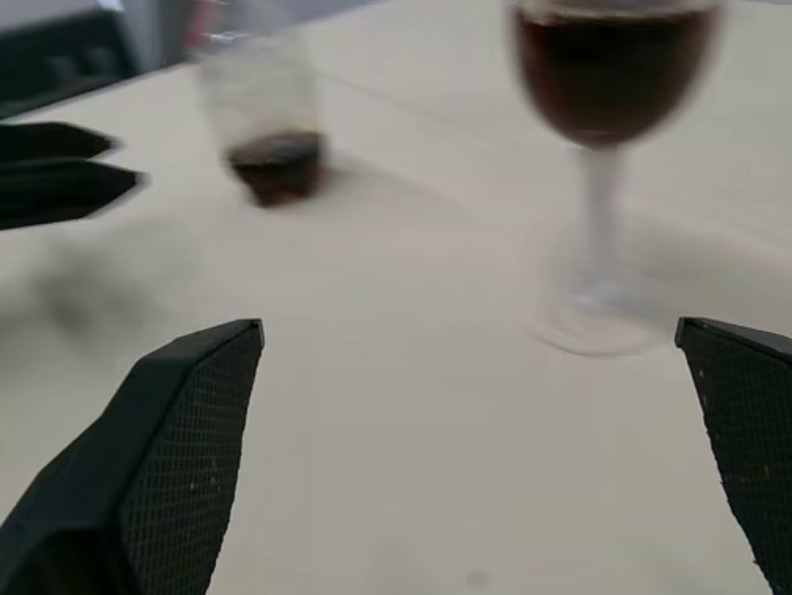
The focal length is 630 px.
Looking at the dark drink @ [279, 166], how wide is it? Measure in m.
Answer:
about 0.052 m
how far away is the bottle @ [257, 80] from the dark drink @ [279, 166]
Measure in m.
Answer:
about 0.054 m
